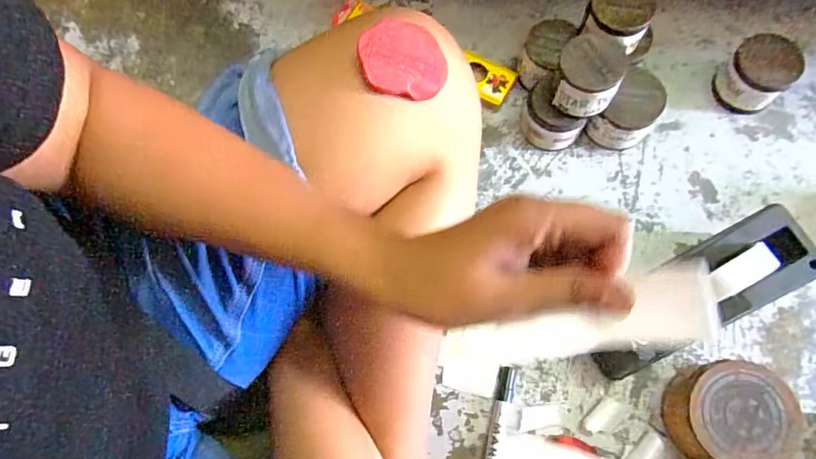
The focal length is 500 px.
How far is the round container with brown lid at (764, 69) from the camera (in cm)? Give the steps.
Opposite edges: (792, 39), (723, 108)
Real size ≈ 10.9 cm
Apparent size = √((792 - 723)² + (108 - 39)²) = 98 px
Depth = focal length × real size / apparent size = 500 × 10.9 / 98 = 55.6 cm
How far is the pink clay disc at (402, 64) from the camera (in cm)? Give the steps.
Opposite edges: (357, 59), (446, 59)
Real size ≈ 5.8 cm
Apparent size = 446 - 357 = 89 px
Depth = focal length × real size / apparent size = 500 × 5.8 / 89 = 32.6 cm
